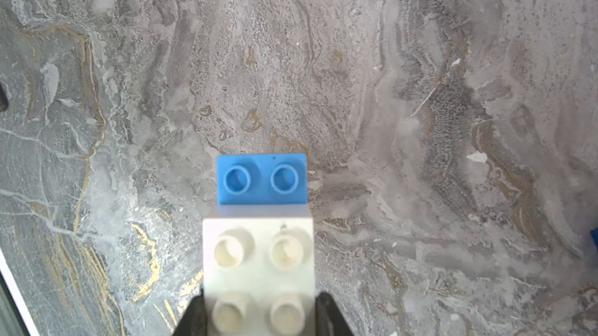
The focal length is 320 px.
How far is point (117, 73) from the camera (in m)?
0.23
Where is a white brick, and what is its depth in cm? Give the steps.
Pixel: (258, 246)
Endpoints: (209, 314), (314, 313)
Apparent size = √((314 - 209)² + (314 - 313)²) = 105 px
True size ≈ 2.9 cm
Distance = focal length × true size / apparent size = 320 × 2.9 / 105 = 8.8 cm
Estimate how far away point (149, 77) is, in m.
0.23
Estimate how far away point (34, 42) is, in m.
0.24
